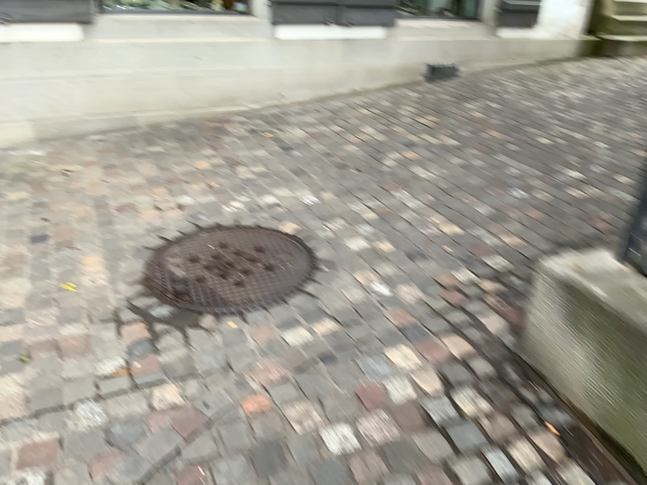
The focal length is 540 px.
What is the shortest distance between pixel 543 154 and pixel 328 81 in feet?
6.60

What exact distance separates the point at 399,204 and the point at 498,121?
1.81 m

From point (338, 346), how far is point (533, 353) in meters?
0.67

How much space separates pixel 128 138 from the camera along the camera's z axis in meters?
3.89

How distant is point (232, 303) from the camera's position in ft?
7.04

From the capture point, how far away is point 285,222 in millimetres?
2770

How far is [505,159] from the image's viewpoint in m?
3.55

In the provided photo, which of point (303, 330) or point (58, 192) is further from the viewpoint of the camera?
point (58, 192)

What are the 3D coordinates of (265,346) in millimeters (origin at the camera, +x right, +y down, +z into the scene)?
(-188, 369, 1924)

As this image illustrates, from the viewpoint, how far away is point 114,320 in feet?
6.63

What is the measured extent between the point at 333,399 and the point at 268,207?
1.42 metres

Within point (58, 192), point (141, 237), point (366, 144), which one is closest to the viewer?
point (141, 237)

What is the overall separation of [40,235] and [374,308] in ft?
5.51

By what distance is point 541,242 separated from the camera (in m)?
2.61

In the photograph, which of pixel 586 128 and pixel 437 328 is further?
pixel 586 128

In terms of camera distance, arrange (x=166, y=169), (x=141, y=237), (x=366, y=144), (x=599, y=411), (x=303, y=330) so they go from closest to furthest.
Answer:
(x=599, y=411)
(x=303, y=330)
(x=141, y=237)
(x=166, y=169)
(x=366, y=144)

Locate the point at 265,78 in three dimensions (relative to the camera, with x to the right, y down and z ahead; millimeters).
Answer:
(-437, -1361, 4457)

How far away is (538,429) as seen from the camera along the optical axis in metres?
1.65

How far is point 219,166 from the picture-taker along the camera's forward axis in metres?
3.42

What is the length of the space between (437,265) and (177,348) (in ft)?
3.90

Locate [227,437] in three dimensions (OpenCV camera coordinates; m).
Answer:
(-0.26, 0.57, 1.57)

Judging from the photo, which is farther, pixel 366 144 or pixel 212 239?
pixel 366 144

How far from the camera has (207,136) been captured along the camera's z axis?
391 cm
